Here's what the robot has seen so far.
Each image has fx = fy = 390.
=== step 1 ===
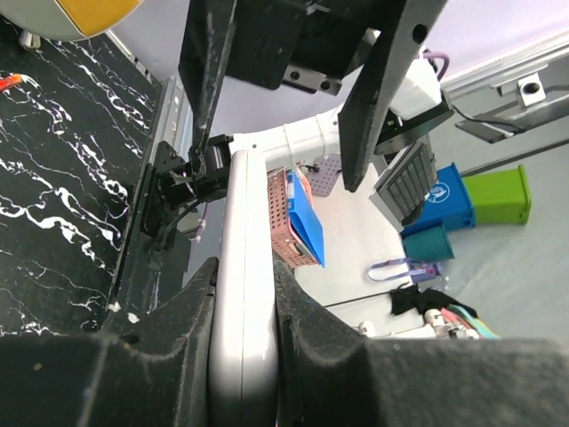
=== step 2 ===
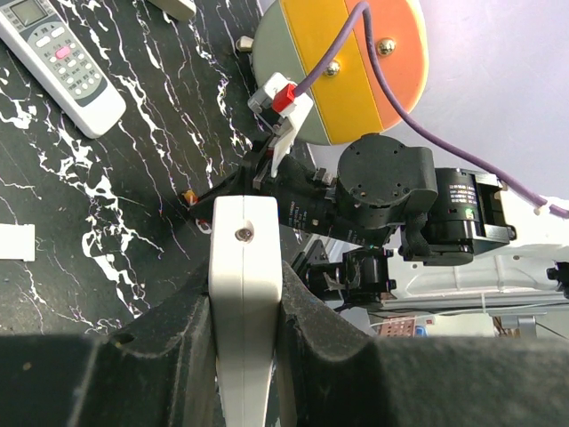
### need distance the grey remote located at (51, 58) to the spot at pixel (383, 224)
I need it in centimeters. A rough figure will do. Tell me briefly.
They're about 29 cm apart.

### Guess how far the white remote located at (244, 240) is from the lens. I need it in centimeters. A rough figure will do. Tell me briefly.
The white remote located at (244, 240) sits about 11 cm away.

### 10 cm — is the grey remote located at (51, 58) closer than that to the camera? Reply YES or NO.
NO

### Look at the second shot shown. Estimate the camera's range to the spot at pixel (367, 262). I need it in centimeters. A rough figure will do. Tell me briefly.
The depth is 58 cm.

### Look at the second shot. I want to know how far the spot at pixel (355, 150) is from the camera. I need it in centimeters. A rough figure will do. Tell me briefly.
The camera is 29 cm from the spot at pixel (355, 150).

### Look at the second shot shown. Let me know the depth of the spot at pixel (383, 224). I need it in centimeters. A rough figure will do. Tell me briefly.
Roughly 32 cm from the viewpoint.

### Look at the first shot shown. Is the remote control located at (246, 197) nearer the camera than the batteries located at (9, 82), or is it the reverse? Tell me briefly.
the remote control

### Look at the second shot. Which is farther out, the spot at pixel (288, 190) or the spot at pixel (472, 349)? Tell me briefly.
I think the spot at pixel (288, 190).

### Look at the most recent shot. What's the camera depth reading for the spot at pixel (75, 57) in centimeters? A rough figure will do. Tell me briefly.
It's 31 cm away.

